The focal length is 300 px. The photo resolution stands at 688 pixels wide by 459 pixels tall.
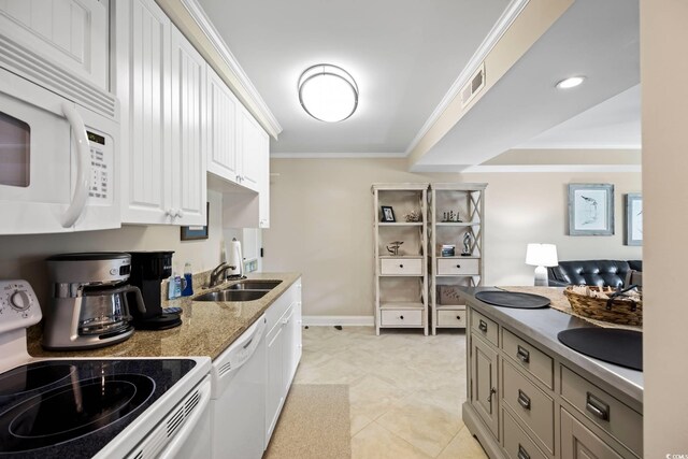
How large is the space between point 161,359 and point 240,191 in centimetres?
188

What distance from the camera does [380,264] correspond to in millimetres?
3799

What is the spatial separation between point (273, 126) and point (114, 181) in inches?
88.4

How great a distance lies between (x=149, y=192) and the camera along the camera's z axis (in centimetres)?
124

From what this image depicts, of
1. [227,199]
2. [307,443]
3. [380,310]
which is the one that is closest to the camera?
[307,443]

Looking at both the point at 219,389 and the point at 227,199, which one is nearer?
the point at 219,389

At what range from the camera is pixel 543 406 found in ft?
4.10

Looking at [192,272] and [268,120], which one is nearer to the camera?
[192,272]

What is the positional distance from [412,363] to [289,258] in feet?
6.86

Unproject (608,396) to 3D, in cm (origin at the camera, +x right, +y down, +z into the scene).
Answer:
(85, 54, 95)

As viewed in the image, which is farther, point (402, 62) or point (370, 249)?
point (370, 249)

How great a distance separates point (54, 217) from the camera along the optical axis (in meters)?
0.75

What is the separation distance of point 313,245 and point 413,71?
2.62m

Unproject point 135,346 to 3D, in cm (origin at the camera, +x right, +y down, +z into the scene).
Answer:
(-77, 43, 109)

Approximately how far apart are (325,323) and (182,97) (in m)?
3.33

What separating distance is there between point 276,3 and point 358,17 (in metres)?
0.43

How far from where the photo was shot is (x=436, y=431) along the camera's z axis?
196 centimetres

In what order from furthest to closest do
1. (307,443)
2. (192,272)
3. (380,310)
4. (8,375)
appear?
(380,310) > (192,272) > (307,443) > (8,375)

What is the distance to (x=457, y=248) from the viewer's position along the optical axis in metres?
4.10

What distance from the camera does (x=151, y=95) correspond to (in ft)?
4.07

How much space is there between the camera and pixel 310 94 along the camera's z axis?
2182 mm

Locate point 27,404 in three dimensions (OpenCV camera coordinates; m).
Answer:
(-0.78, 0.43, 0.73)

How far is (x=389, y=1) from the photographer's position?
4.84 ft
